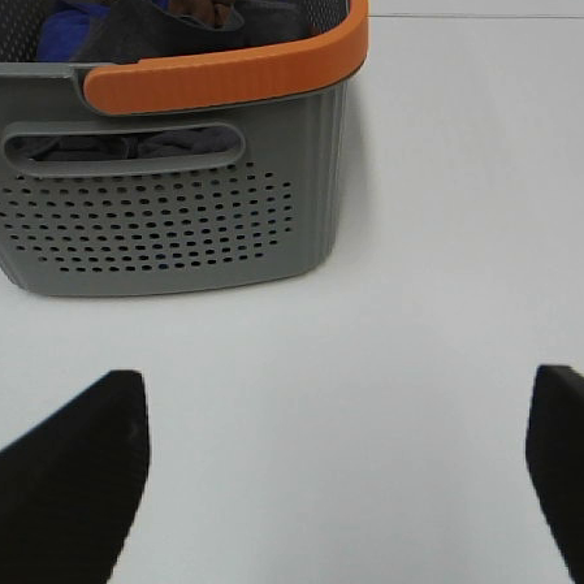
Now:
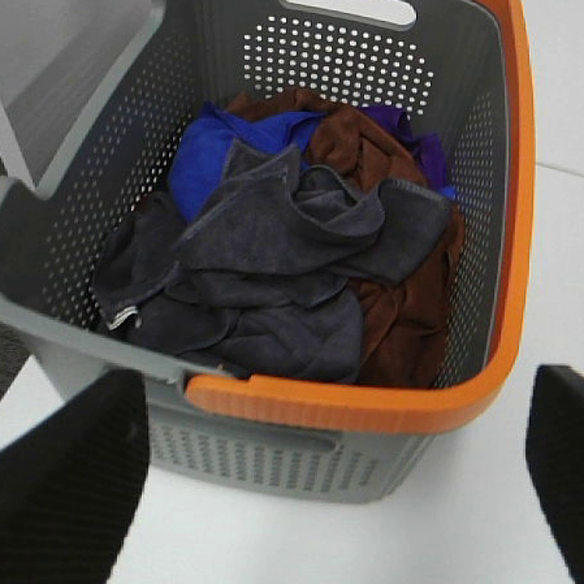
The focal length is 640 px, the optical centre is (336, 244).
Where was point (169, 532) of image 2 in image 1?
[123, 346]
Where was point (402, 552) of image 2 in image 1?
[344, 305]
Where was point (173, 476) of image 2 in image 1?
[114, 306]
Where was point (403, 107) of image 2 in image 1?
out of view
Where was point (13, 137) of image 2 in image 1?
out of view
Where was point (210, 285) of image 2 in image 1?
hidden
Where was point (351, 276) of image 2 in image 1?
hidden
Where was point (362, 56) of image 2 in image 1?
out of view
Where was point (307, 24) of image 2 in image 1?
out of view
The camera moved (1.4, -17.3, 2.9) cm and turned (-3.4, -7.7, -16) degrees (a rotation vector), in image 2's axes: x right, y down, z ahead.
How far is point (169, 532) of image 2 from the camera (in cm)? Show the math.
Same point in image 1: (123, 346)
Lens distortion: small
With the camera's turn undone = (123, 346) rotated by (3.4, 7.7, 16) degrees = (201, 257)
Shift in y = 257 - 532 = -275 px
Pixels from centre = 257 - 244 = 13 px
Depth = (focal length × move down - pixels from centre × move ahead) / shift = (640 × (-17.3) - 13 × 2.9) / (-275) = (-11072 - 37.7) / (-275) = -11109.7 / (-275) = 40.4 cm
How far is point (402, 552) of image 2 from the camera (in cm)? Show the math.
Same point in image 1: (344, 305)
Lens distortion: small
With the camera's turn undone = (344, 305) rotated by (3.4, 7.7, 16) degrees = (417, 279)
Shift in y = 279 - 552 = -273 px
Pixels from centre = 279 - 244 = 35 px
Depth = (focal length × move down - pixels from centre × move ahead) / shift = (640 × (-17.3) - 35 × 2.9) / (-273) = (-11072 - 101.5) / (-273) = -11173.5 / (-273) = 40.9 cm
